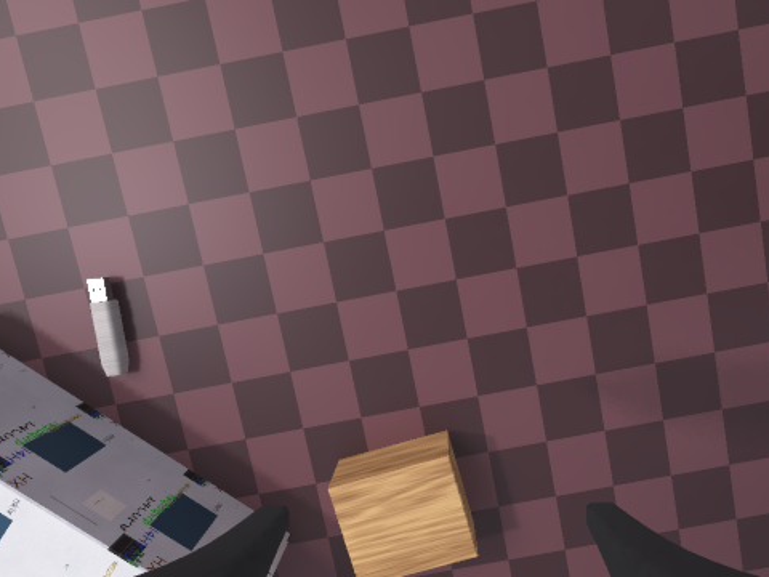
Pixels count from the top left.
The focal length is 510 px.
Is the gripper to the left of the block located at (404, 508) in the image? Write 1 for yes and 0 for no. 0
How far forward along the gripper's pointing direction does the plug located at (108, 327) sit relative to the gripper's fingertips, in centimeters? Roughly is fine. around 13 centimeters
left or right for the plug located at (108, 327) left
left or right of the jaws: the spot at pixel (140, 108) left
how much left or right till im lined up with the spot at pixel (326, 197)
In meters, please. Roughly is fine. 0.06 meters left
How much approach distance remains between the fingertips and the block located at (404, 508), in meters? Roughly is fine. around 0.11 meters
